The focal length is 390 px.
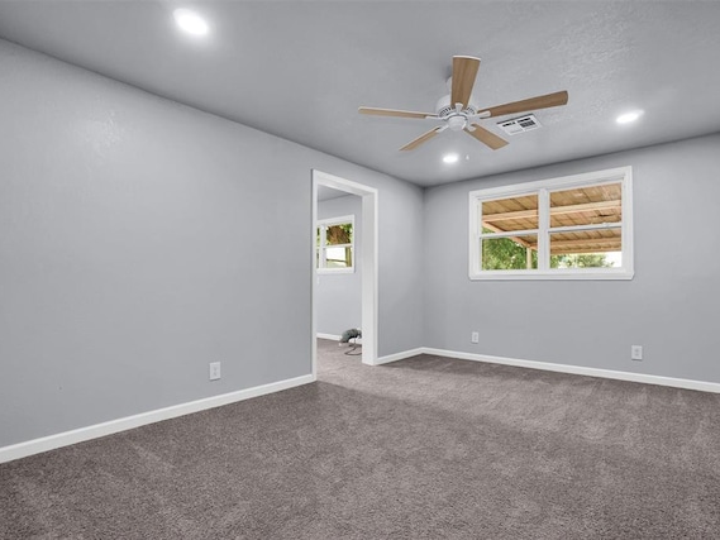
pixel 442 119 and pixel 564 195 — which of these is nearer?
pixel 442 119

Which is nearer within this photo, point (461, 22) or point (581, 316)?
point (461, 22)

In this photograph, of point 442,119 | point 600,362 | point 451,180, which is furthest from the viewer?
point 451,180

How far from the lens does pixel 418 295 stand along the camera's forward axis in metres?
5.60

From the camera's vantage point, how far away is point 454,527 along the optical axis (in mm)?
1634

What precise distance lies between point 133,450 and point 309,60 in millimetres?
2647

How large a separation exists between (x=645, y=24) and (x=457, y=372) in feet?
11.4

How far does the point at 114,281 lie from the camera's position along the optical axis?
2788 mm

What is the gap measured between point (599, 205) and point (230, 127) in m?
3.96

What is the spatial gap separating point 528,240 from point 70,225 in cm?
454

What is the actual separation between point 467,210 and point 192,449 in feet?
13.7

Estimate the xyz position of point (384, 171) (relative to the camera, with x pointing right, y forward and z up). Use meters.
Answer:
(0.31, 4.96, 1.25)

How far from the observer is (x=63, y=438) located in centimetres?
255

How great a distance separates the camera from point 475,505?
70.8 inches

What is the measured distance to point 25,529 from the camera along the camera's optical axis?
1.72 m

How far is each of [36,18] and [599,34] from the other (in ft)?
10.0

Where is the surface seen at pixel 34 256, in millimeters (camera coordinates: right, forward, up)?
(-1954, 2471, 84)

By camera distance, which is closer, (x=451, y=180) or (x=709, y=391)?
(x=709, y=391)

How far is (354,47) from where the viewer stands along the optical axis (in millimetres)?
2354

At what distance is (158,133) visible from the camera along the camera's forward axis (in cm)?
304

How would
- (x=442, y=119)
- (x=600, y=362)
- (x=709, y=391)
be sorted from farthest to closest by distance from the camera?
(x=600, y=362) > (x=709, y=391) > (x=442, y=119)

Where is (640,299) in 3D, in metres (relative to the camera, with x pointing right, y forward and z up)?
(2.89, 3.90, -0.30)

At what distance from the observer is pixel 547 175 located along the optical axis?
4580 millimetres
